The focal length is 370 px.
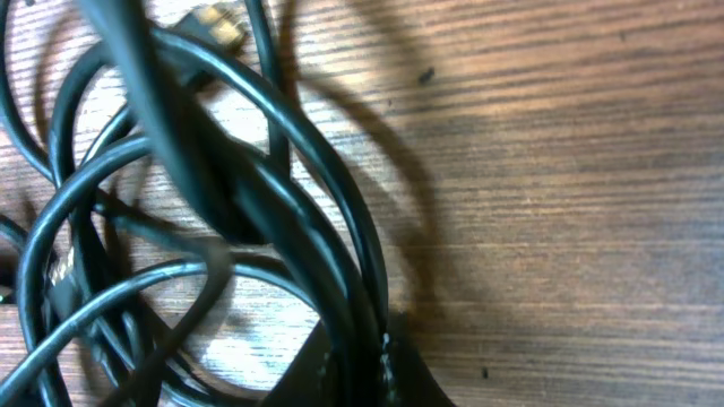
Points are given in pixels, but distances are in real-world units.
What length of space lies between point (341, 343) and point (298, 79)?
6.7 cm

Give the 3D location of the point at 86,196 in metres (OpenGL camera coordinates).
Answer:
(-0.081, 0.002, -0.106)

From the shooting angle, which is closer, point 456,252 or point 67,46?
point 456,252

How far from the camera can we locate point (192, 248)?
0.110 m

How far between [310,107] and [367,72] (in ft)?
0.057

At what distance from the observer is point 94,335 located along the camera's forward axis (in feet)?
0.387

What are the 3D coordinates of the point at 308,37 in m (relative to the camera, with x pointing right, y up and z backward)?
(-0.014, 0.044, -0.096)

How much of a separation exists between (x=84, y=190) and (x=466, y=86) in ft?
0.352

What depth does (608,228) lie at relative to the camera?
84 mm

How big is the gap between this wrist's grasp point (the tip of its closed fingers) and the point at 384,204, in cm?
3.4

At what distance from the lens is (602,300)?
0.281 ft

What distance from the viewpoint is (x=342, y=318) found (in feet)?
0.254

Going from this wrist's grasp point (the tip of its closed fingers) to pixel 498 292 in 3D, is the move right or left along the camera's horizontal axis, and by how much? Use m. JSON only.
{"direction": "right", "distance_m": 0.035}

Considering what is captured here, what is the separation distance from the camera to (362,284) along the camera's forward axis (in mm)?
82

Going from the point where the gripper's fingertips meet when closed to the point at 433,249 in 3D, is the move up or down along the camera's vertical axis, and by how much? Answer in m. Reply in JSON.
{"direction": "up", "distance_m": 0.022}

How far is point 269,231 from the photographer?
0.075 m

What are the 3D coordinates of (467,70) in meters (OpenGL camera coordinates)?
(0.025, 0.032, -0.088)

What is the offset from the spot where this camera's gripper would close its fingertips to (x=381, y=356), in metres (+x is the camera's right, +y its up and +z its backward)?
(0.005, 0.002, 0.018)

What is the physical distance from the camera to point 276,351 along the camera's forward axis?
0.107 meters

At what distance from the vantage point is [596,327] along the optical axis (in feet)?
0.284

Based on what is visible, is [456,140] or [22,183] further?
[22,183]

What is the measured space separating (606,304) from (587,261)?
0.011m

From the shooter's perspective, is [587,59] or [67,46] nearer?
[587,59]

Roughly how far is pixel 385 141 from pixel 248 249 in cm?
5.0
